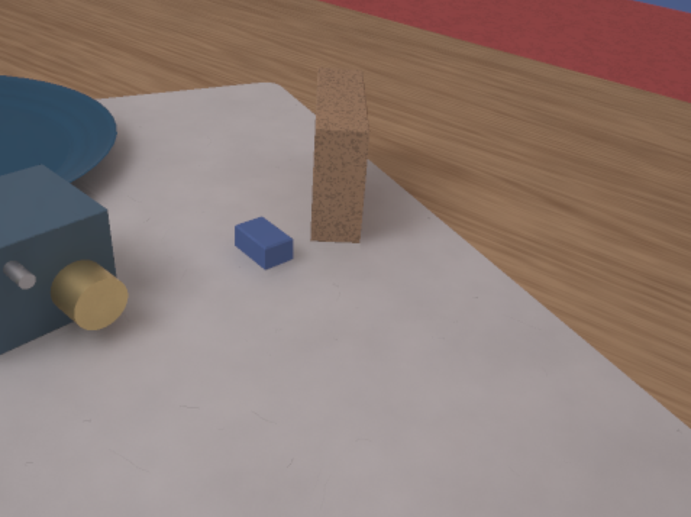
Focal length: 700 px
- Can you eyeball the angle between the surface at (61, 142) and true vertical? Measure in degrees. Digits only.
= 88
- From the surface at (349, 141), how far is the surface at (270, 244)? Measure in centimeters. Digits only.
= 9
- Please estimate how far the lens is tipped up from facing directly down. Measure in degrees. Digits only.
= 56
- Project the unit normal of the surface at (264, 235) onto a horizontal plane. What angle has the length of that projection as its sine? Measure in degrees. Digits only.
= 1
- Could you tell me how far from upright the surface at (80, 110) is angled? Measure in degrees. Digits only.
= 67
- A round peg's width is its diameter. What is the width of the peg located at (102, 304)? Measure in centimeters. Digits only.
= 3
